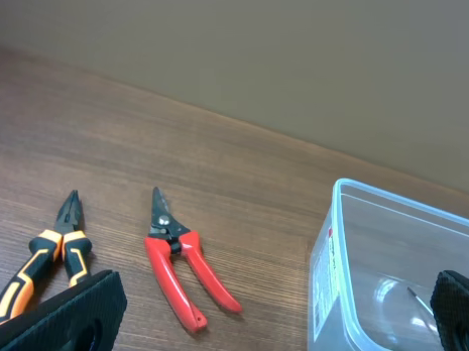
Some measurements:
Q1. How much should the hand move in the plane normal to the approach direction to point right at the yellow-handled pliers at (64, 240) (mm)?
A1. left: 174 and down: 93

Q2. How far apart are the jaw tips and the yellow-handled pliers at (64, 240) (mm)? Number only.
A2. 241

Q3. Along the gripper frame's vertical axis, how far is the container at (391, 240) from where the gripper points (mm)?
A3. down: 148

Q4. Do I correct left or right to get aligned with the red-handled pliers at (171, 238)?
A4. left

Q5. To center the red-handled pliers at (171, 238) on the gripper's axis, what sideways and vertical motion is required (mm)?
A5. left: 103 and down: 121

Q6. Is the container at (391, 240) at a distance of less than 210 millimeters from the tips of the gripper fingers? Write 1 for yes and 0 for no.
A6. 0

